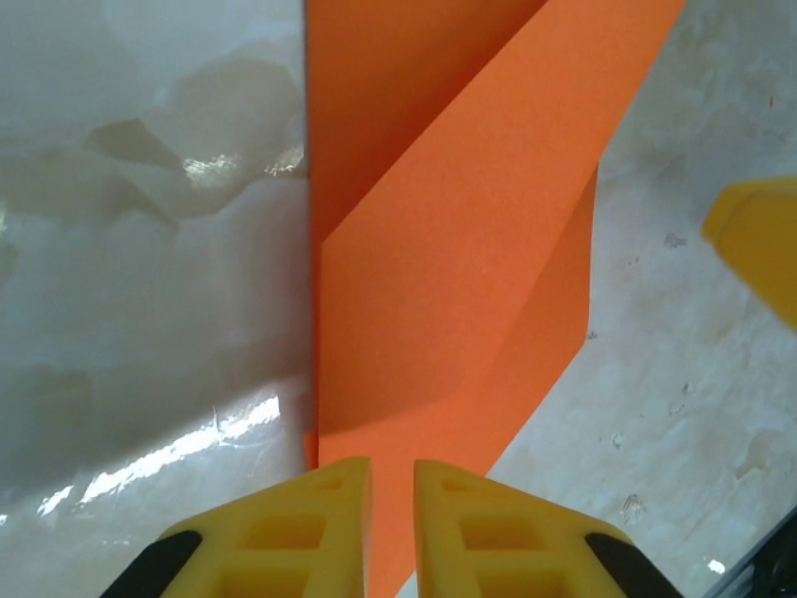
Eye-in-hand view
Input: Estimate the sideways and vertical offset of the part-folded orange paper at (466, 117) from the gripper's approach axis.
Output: 1.8 cm right / 6.0 cm up.
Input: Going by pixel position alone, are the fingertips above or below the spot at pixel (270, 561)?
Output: Above.
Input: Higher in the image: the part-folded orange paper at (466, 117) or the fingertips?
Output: The part-folded orange paper at (466, 117).
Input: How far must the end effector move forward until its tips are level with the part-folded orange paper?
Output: About 6.0 cm.
